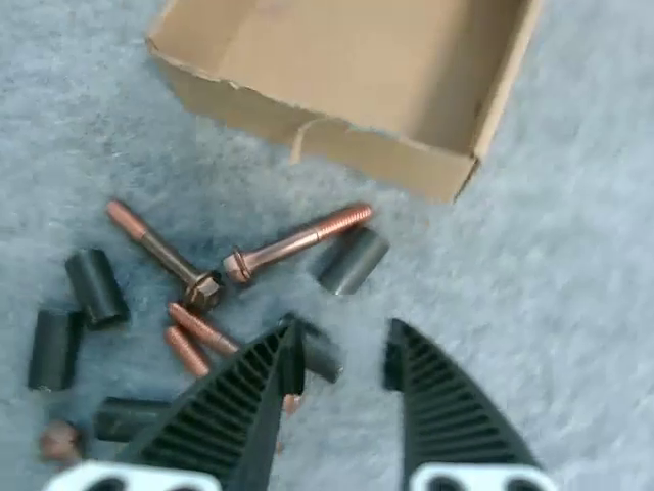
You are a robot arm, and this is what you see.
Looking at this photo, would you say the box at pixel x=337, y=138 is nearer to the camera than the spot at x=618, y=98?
Yes.

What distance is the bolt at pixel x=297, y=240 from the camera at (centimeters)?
22

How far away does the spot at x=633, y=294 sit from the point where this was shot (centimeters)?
21

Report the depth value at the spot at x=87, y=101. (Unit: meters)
0.25

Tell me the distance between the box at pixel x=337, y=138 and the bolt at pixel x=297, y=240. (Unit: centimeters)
5

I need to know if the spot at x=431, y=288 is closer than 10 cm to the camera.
No.

